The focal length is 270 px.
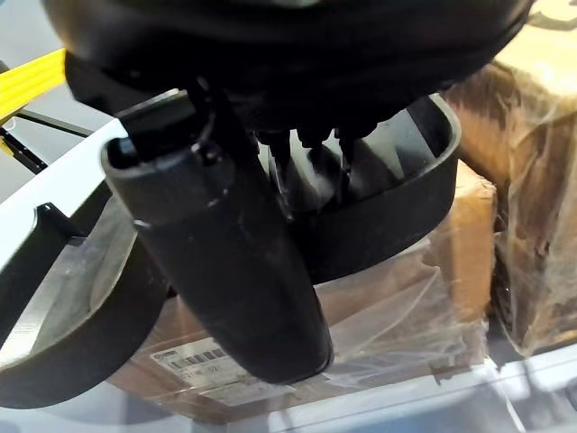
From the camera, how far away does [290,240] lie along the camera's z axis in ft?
0.258

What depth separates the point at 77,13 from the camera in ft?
0.143

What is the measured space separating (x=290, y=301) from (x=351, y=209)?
1.41 inches

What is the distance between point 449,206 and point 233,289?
86mm

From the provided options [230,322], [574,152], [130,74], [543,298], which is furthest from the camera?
[543,298]

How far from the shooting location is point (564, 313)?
170mm

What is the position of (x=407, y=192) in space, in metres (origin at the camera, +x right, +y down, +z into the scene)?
(0.040, -0.011, 0.091)

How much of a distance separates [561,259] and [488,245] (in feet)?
0.114

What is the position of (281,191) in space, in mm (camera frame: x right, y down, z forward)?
(-2, -13, 107)

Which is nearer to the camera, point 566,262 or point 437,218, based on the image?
point 437,218

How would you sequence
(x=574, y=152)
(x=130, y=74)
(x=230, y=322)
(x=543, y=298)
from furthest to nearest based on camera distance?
1. (x=543, y=298)
2. (x=574, y=152)
3. (x=230, y=322)
4. (x=130, y=74)

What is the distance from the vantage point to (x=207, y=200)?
6.1 centimetres

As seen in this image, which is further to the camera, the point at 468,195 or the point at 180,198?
the point at 468,195

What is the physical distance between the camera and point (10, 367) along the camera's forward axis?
0.120 metres

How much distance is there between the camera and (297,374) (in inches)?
3.62

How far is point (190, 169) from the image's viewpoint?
58mm

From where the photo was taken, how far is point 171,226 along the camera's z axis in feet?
0.203

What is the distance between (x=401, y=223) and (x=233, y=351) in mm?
70

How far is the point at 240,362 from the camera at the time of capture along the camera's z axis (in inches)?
3.38

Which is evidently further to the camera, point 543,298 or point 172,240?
point 543,298

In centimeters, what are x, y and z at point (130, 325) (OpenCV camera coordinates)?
(-7.2, 4.6, 12.5)

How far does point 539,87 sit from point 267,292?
0.125 meters

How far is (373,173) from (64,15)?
0.094 meters
